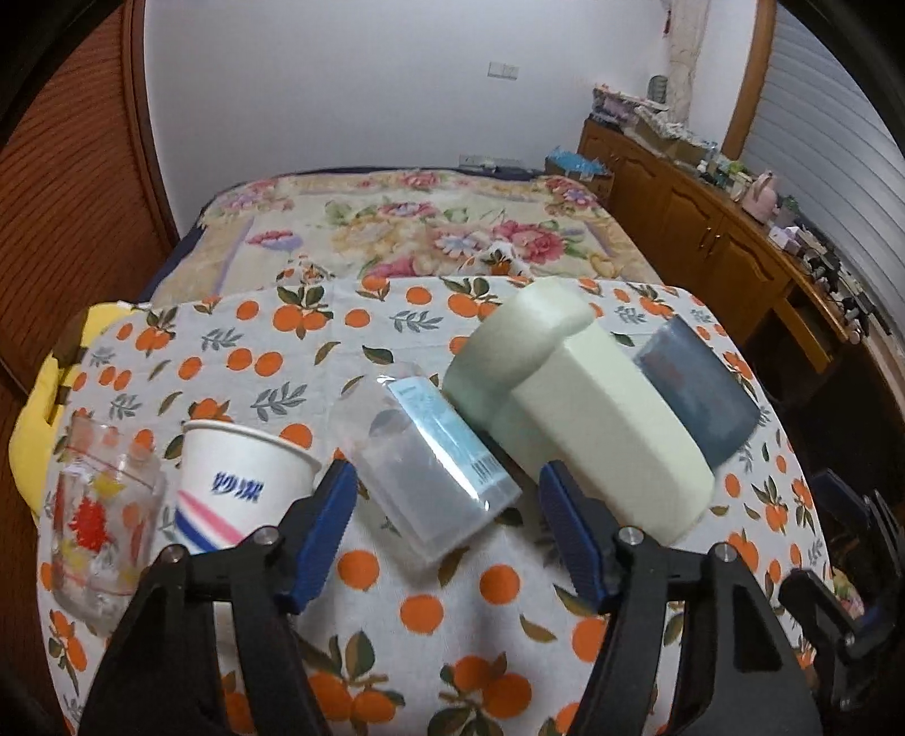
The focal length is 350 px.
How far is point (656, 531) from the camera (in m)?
0.118
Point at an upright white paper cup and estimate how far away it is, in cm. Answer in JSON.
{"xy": [238, 493], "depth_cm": 10.5}
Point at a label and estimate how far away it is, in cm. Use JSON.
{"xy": [452, 432], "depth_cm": 14.2}
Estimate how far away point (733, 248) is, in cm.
95.0
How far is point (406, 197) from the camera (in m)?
0.956
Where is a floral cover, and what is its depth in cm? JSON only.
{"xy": [408, 227], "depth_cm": 83.0}
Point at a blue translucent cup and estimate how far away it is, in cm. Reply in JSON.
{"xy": [699, 391], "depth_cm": 18.0}
